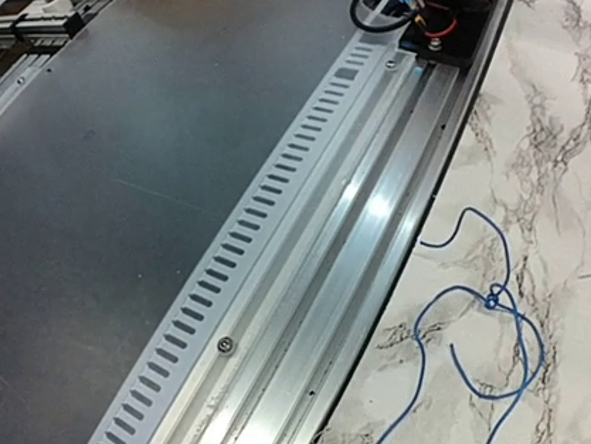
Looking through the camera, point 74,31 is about 57.8 cm away.
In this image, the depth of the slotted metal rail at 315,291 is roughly 30.6 cm.
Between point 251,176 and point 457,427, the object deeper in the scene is point 251,176.
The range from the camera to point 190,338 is 30.3 cm.
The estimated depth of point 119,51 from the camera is 51.9 cm.
